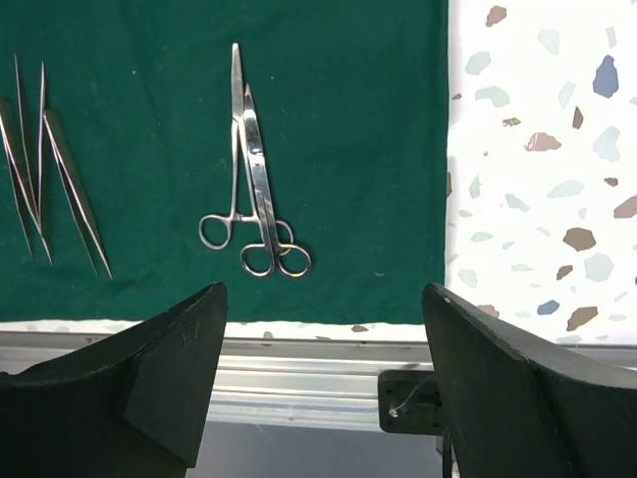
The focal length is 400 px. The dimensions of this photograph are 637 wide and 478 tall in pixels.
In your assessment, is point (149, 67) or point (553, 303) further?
point (553, 303)

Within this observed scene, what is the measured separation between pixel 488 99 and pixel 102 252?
298mm

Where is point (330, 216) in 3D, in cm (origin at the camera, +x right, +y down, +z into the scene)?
(0.8, -1.5, 27.6)

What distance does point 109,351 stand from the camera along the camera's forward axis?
0.281 ft

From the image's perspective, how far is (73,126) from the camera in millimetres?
275

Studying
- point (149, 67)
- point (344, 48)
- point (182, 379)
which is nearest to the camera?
point (182, 379)

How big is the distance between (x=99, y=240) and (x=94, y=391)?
284mm

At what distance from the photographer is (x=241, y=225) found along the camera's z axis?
0.29 m

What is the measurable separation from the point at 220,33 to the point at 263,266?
0.516ft

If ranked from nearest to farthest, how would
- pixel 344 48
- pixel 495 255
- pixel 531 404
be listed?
pixel 531 404
pixel 344 48
pixel 495 255

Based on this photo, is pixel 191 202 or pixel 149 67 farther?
pixel 191 202

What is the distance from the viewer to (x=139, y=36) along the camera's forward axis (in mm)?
240

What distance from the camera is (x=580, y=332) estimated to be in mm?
293

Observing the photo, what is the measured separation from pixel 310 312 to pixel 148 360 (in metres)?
0.24

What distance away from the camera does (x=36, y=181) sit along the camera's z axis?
298 millimetres

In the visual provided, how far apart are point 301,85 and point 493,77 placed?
110 millimetres

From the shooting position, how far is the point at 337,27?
0.724 ft

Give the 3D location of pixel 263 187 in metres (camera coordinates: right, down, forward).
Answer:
(-0.037, -0.035, 0.271)

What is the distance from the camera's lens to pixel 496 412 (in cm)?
8.4

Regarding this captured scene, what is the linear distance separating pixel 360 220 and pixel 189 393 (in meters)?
0.18

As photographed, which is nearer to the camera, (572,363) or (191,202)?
(572,363)

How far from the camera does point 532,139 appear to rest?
0.23 meters

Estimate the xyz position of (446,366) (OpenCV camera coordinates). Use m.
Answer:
(0.039, 0.039, 0.119)
